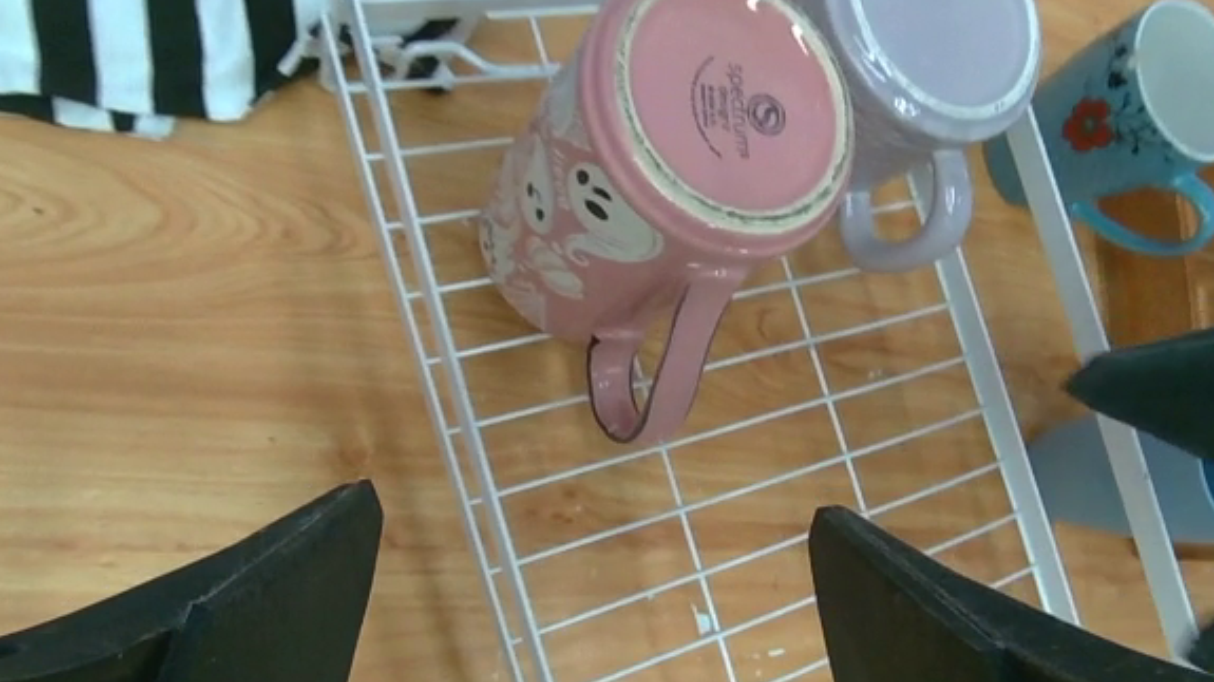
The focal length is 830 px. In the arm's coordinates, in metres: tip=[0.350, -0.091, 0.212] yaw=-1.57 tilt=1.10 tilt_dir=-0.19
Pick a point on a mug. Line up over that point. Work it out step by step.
Mug: at (678, 159)
Where the gripper would land: (423, 541)
Error right in the image ≈ 0.035 m
Error up in the image ≈ 0.094 m
Image right, in the arm's axes = (cos(yaw), sin(yaw)) = (cos(-1.57), sin(-1.57)) = (0.001, -1.000)
Image up, in the arm's axes = (-sin(yaw), cos(yaw)) = (1.000, 0.001)
Move = error right * image right + error up * image up = 0.035 * (0.001, -1.000) + 0.094 * (1.000, 0.001) = (0.094, -0.035) m
New position = tip + move = (0.350, -0.091) + (0.094, -0.035) = (0.444, -0.126) m
Length of the move = sqrt(0.094^2 + (-0.035)^2) = 0.100 m
Lined up before moving (within 0.02 m)? 0.100 >= 0.02, so no
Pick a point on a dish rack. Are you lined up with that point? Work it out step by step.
Dish rack: at (647, 571)
Where the gripper would land: (423, 541)
Error right in the image ≈ 0.099 m
Error up in the image ≈ -0.010 m
Image right, in the arm's axes = (cos(yaw), sin(yaw)) = (cos(-1.57), sin(-1.57)) = (0.001, -1.000)
Image up, in the arm's axes = (-sin(yaw), cos(yaw)) = (1.000, 0.001)
Move = error right * image right + error up * image up = 0.099 * (0.001, -1.000) + (-0.010) * (1.000, 0.001) = (-0.010, -0.099) m
New position = tip + move = (0.350, -0.091) + (-0.010, -0.099) = (0.340, -0.190) m
Length of the move = sqrt((-0.010)^2 + (-0.099)^2) = 0.100 m
Lined up (within 0.02 m)? 0.100 >= 0.02, so no
